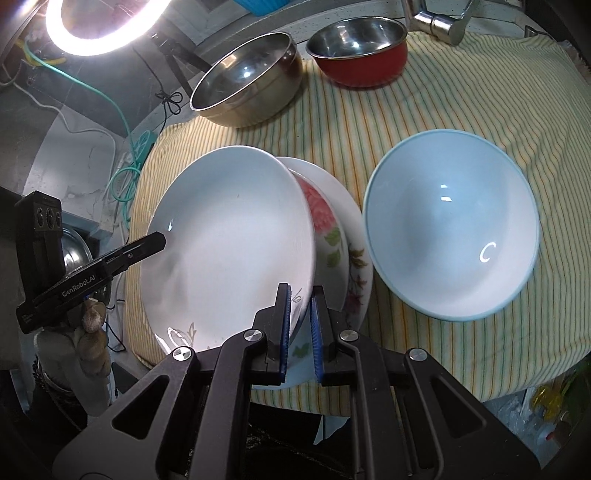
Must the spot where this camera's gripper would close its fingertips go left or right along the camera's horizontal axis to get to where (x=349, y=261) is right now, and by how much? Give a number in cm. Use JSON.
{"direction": "right", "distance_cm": 3.3}

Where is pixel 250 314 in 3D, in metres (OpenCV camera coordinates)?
(-0.031, 0.055, 0.147)

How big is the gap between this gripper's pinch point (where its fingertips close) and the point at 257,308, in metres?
0.034

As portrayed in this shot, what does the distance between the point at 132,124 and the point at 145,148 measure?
6.12 inches

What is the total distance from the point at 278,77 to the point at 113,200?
567mm

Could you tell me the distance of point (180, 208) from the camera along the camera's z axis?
0.191 meters

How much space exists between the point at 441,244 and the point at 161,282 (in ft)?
0.754

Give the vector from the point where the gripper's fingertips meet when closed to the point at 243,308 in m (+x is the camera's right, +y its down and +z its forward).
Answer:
(-0.038, 0.015, 0.022)

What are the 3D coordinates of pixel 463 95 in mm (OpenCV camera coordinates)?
(162, -134, 143)

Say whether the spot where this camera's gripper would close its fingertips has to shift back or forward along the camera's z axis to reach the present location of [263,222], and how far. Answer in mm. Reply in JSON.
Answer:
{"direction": "forward", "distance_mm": 29}

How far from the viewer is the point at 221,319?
15.7 centimetres

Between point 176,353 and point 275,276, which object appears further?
point 275,276

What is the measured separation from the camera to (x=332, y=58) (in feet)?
0.498

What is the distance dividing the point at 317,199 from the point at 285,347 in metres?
0.097

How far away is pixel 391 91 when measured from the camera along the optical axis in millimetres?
178

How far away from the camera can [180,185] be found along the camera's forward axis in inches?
7.21

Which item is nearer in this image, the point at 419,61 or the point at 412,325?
the point at 412,325

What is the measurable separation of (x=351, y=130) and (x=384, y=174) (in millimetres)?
92

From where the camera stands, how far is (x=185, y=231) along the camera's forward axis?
0.630 feet

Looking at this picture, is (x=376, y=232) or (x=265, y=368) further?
(x=376, y=232)

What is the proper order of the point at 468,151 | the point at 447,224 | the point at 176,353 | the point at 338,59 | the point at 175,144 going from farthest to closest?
the point at 175,144, the point at 338,59, the point at 447,224, the point at 468,151, the point at 176,353

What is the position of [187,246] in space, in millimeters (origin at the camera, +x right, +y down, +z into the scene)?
(-99, 11, 190)

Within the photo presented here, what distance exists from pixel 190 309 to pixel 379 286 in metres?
0.154

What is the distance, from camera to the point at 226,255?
171 millimetres

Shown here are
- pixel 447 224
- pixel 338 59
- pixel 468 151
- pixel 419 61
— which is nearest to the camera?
pixel 468 151

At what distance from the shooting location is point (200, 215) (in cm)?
18.9

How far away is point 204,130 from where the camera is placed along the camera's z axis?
299 millimetres
